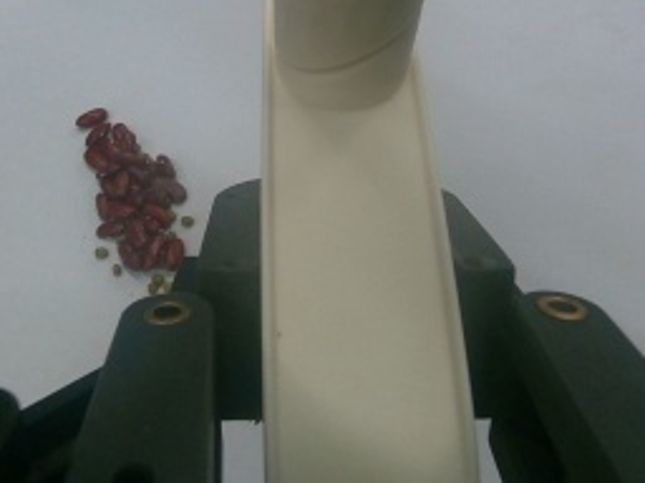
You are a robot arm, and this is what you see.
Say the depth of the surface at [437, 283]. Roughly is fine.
Roughly 8 cm.
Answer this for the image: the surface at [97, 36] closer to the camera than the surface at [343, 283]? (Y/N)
N.
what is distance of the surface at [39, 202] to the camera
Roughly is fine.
Close to 25 cm.
